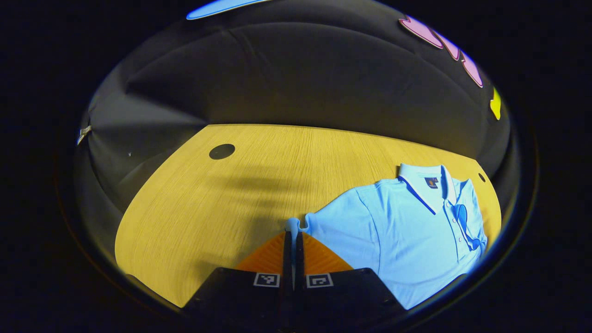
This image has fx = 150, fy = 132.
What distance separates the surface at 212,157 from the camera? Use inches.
The camera is 9.0 inches from the surface at 212,157.
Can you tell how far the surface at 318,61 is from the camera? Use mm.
Looks like 175 millimetres.
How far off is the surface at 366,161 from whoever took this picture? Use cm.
It's roughly 23.1 centimetres from the lens.
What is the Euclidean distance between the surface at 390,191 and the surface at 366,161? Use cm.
Somewhere around 7.1 centimetres.
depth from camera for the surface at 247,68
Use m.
Close to 0.192 metres.
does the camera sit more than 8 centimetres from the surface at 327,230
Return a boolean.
True
